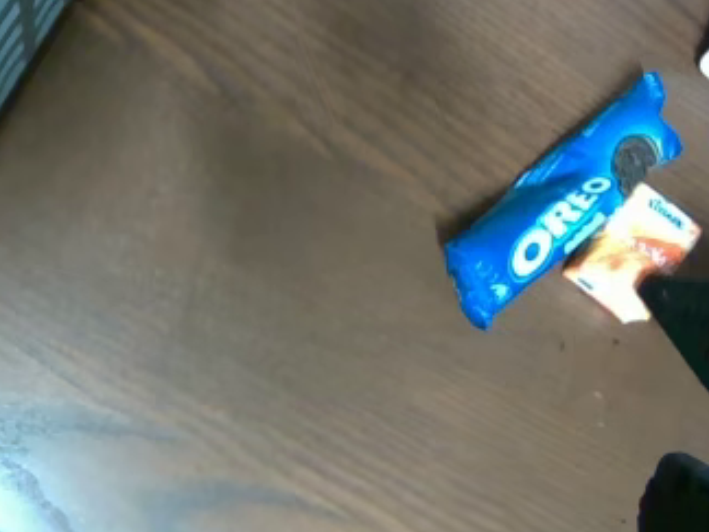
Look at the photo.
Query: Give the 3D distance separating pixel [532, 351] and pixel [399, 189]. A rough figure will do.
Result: 13 centimeters
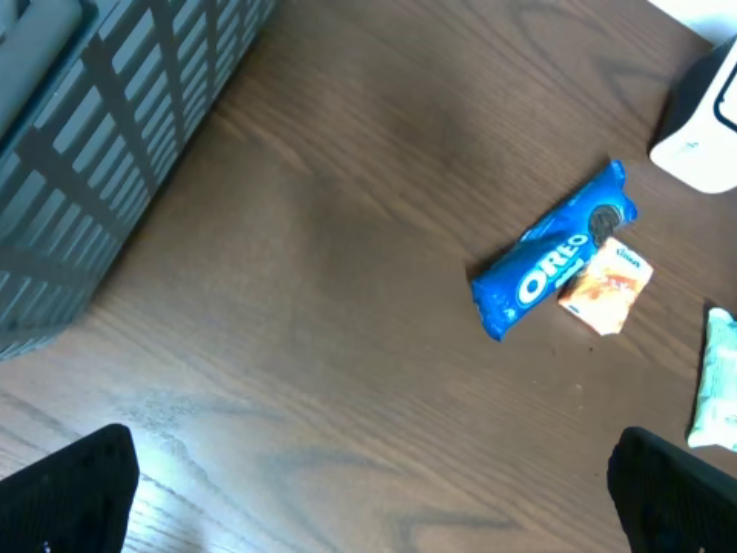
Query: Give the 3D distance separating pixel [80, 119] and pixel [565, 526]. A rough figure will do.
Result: 45 centimeters
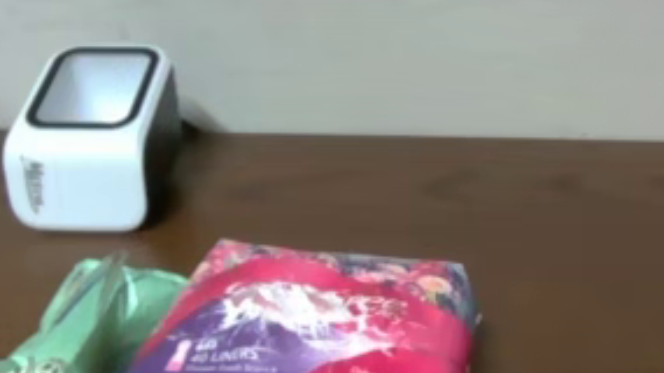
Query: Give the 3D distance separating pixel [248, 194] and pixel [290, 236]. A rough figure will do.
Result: 7 centimeters
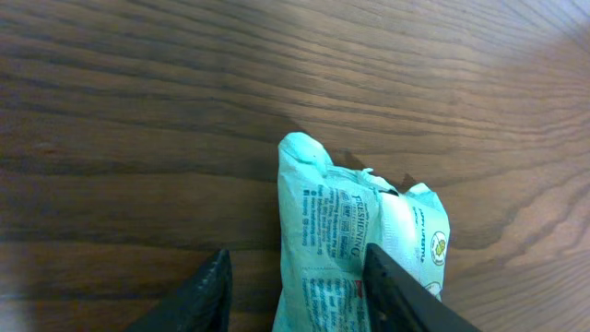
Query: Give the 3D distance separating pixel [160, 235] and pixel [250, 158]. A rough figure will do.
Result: 4 centimeters
